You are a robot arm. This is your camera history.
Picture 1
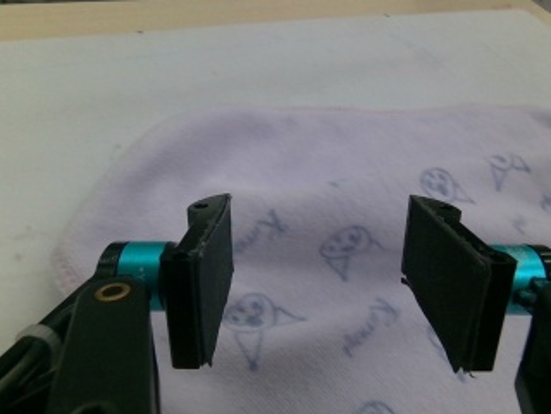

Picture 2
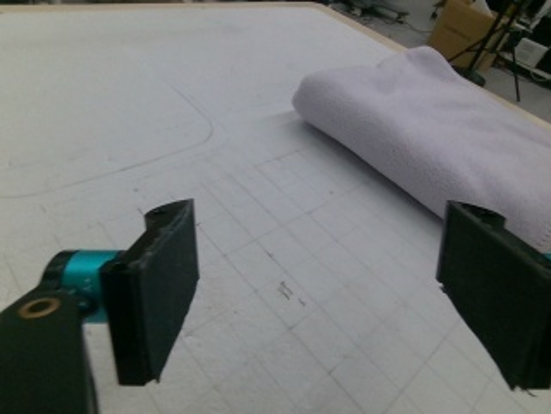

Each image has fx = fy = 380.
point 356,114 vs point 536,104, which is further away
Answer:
Point 536,104
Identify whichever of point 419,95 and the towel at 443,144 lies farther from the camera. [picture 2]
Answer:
Point 419,95
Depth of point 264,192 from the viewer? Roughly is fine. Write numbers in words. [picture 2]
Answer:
Two hundred twenty-four millimetres
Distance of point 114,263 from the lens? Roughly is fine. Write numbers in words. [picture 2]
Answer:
Sixty-nine millimetres
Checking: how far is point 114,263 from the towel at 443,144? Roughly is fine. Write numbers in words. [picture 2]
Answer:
Two hundred twenty-three millimetres
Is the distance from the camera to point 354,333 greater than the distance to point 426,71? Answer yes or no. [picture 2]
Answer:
No
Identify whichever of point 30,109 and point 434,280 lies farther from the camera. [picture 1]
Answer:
Point 30,109
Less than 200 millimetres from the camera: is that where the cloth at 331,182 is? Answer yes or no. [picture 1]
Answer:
Yes
